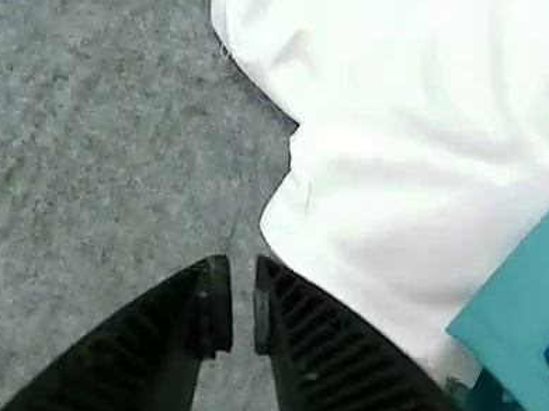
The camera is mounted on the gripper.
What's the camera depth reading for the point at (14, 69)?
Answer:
0.264 m.
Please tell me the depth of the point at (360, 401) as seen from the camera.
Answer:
0.090 m.
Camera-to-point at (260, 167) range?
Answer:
0.279 m.
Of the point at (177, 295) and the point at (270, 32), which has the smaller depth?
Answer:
The point at (177, 295).
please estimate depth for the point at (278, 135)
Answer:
0.282 m.
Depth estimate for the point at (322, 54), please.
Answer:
0.285 m.
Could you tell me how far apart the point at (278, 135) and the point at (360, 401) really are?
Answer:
0.201 m.
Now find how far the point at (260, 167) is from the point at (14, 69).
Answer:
0.112 m.
